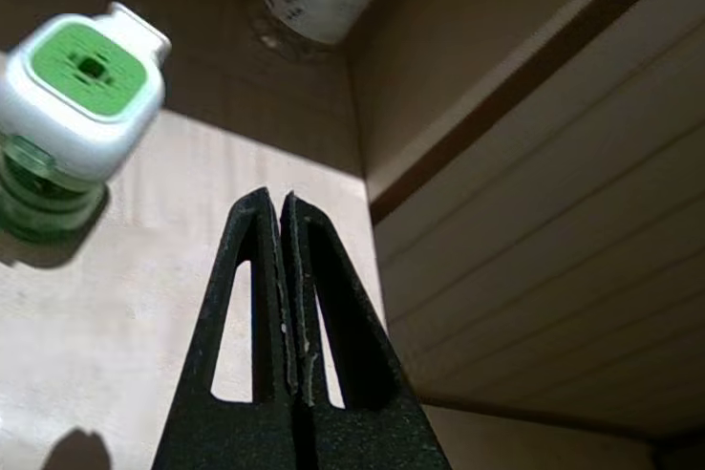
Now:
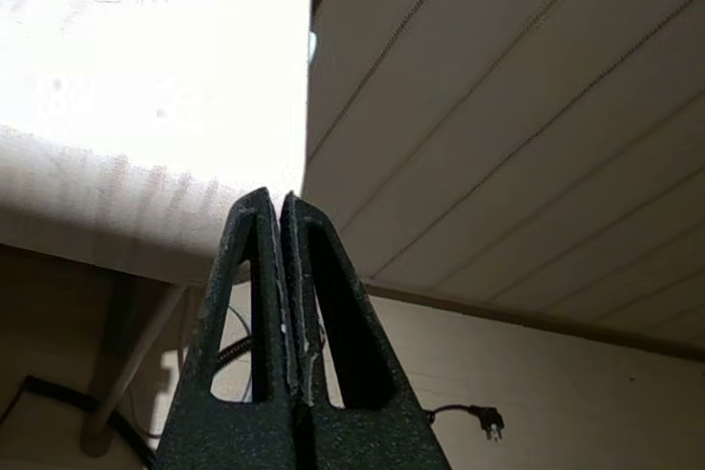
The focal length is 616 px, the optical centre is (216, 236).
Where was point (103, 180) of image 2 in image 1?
out of view
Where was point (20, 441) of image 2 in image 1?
out of view
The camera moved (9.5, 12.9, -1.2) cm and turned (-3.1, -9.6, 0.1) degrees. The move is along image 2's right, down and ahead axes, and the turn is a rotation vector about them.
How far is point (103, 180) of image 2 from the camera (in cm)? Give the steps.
Match in image 1: out of view, so can't triangulate
Estimated depth ≈ 25.2 cm
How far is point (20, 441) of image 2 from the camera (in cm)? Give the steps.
Match in image 1: out of view, so can't triangulate
Estimated depth ≈ 89.2 cm
